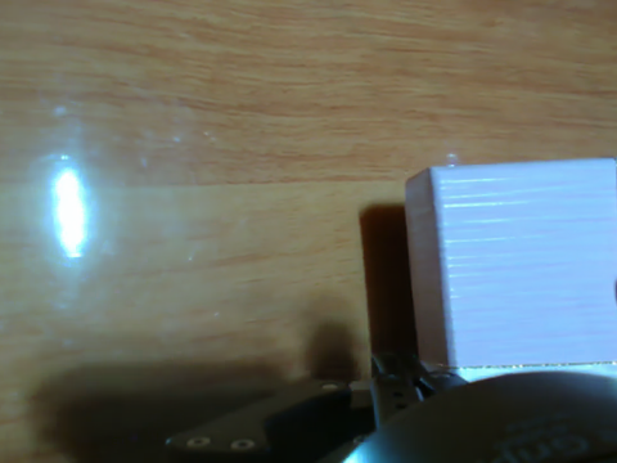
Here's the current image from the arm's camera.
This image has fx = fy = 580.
Q: Guess how far the surface at (156, 225) is from the lens. Report lengths in cm. Format: JSON
A: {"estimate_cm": 24.0}
Q: Which is nearest the camera out of the surface at (319, 376) and the surface at (540, 320)? Format: JSON
A: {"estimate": "surface at (540, 320)"}
Q: Depth reading at the surface at (402, 181), in cm? Format: JSON
A: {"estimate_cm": 28.4}
Q: Checking: how far is the surface at (382, 44) from my camera right now, in cm? Format: JSON
A: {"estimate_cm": 28.8}
Q: How much more remote from the camera is the surface at (250, 75) than the surface at (510, 215), in cm? Format: JSON
A: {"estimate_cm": 4.8}
Q: Judging from the image, how far is the surface at (510, 215) from the surface at (382, 44), in cm? Format: JSON
A: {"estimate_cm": 12.0}
Q: How far is the surface at (156, 225) located from the surface at (402, 181), in cm? Format: JSON
A: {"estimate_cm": 12.0}
